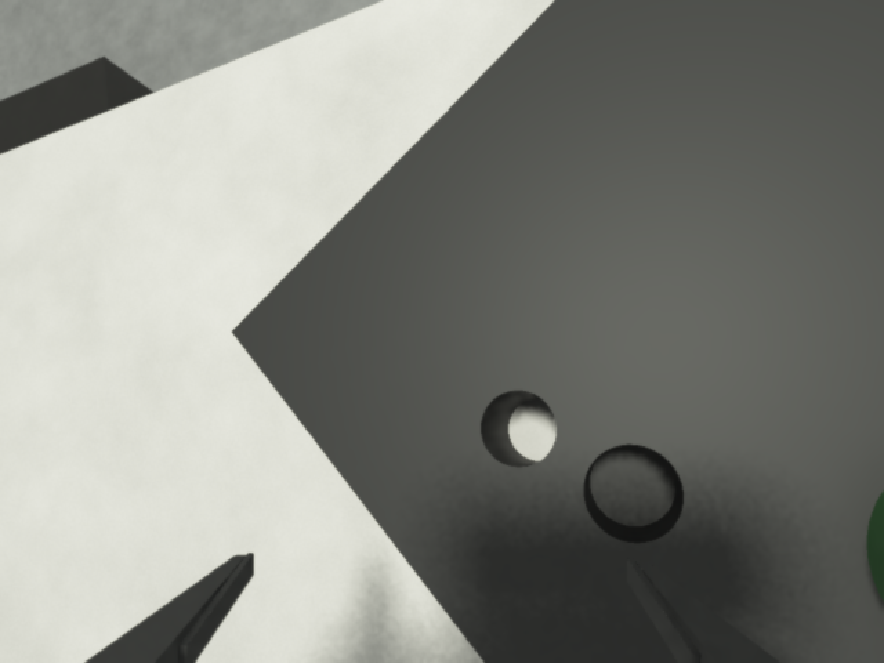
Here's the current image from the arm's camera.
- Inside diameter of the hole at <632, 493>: 2.3 centimetres
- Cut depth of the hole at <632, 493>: 2.8 centimetres
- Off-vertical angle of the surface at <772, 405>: 90 deg
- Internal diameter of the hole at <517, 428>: 2.0 centimetres
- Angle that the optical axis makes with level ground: 71 deg
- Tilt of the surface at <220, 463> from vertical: 90 deg
